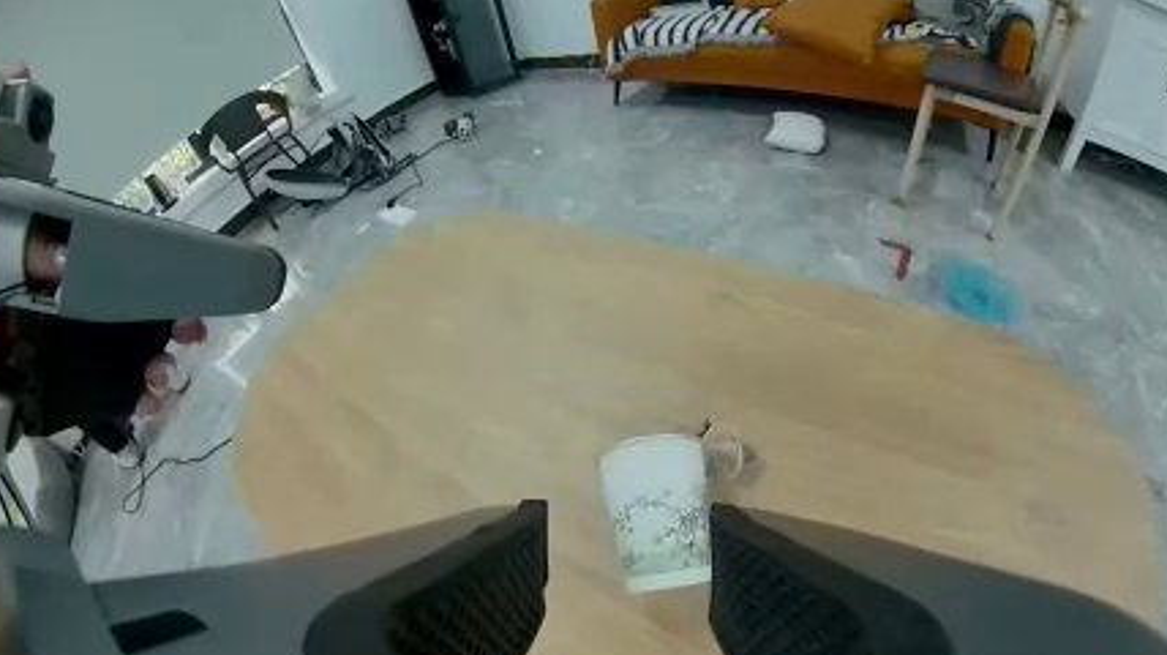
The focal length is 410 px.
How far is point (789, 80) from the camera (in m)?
1.365
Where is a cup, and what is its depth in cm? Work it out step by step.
Pixel: (658, 514)
Edge pixels: (651, 434), (662, 590)
Apparent size = √((662 − 651)² + (590 − 434)²) = 156 px
Real size ≈ 8.9 cm
Distance from the camera = focal length × real size / apparent size = 410 × 8.9 / 156 = 23.4 cm
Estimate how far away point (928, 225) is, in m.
1.034
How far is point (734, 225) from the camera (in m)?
1.158
